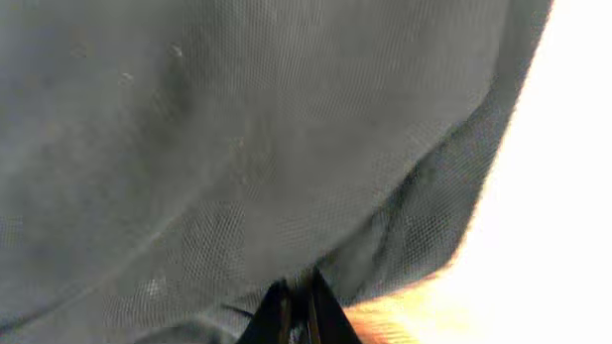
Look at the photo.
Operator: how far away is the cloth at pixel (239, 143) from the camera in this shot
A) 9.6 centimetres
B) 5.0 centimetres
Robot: A) 9.6 centimetres
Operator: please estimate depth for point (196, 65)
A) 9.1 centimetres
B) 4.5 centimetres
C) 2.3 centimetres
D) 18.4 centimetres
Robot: A) 9.1 centimetres
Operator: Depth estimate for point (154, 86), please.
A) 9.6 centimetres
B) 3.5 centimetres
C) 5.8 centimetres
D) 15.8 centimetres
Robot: A) 9.6 centimetres
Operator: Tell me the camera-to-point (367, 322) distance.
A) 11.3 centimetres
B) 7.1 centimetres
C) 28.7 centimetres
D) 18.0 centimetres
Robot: A) 11.3 centimetres
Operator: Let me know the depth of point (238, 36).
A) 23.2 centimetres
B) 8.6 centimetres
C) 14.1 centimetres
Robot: B) 8.6 centimetres
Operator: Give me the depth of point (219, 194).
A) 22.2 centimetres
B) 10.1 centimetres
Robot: B) 10.1 centimetres
